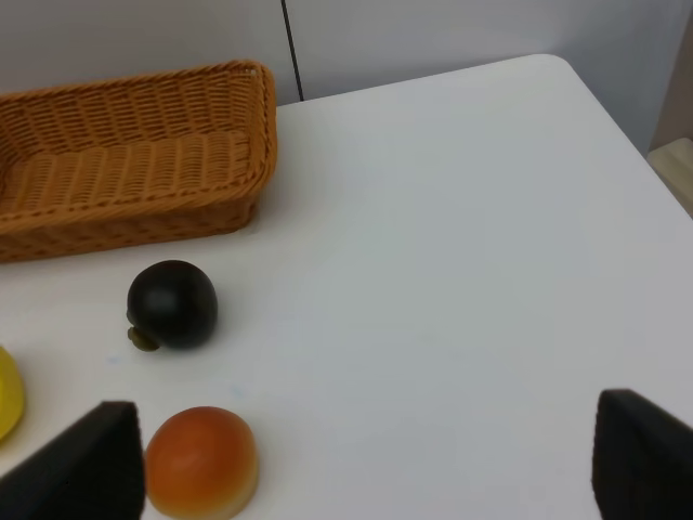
Operator: Give me the range from the camera to the spot at x=386, y=369. Answer in centimeters. Roughly is fine.
Robot: about 44 centimetres
Operator: the spot at x=274, y=48 vs the spot at x=563, y=497, which is further away
Robot: the spot at x=274, y=48
Operator: Please tell me the depth of the spot at x=139, y=330 as seen from the camera. Answer in centimeters. Roughly is fine.
Robot: about 44 centimetres
Operator: Find the depth of the spot at x=667, y=218. Answer in centimeters. Roughly is fine.
Robot: about 49 centimetres
Operator: Give the 3D distance separating the spot at x=139, y=330 and the spot at x=386, y=369. Answer in centimeters. Roughly is fine.
Robot: about 17 centimetres
Operator: Roughly how far is the spot at x=260, y=301 from the spot at x=274, y=48 in the actual scene? Answer in centimeters. Roughly is fine.
Robot: about 27 centimetres
Operator: From where this photo was taken, how far away is the spot at x=450, y=247? Answer in centimeters. Roughly is fine.
Robot: about 50 centimetres
